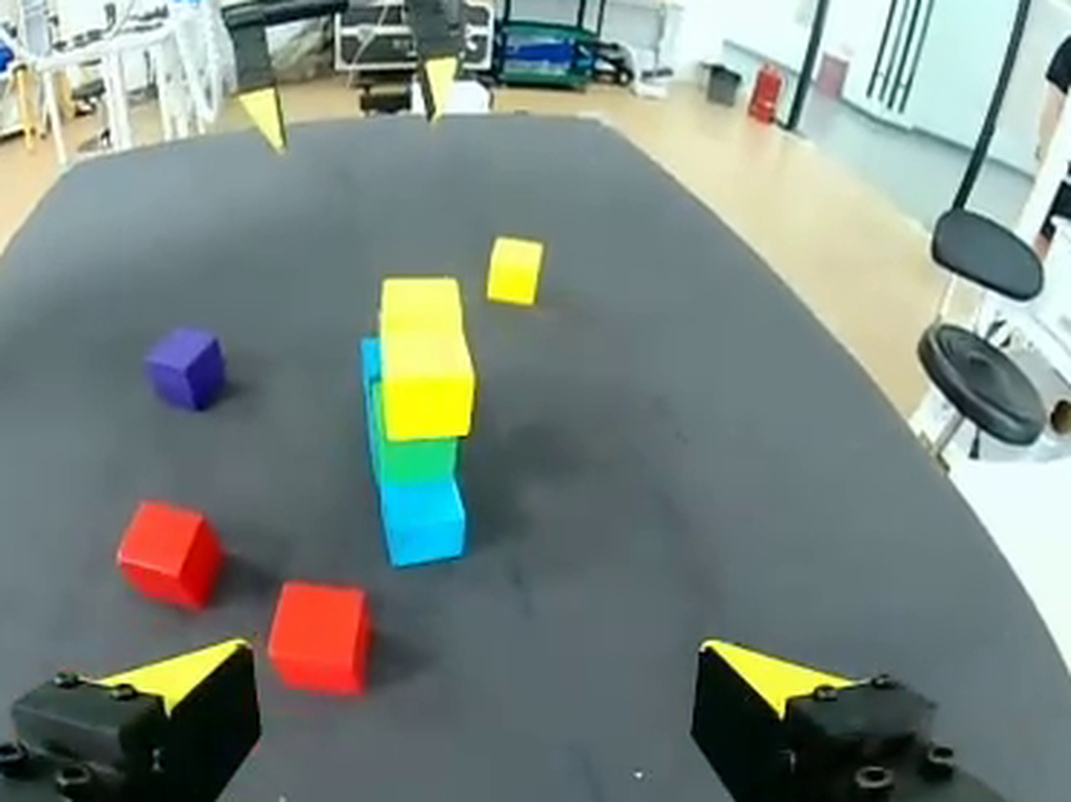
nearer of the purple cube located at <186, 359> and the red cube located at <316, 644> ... the red cube
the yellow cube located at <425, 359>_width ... 3.1 cm
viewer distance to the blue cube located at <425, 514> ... 23.7 cm
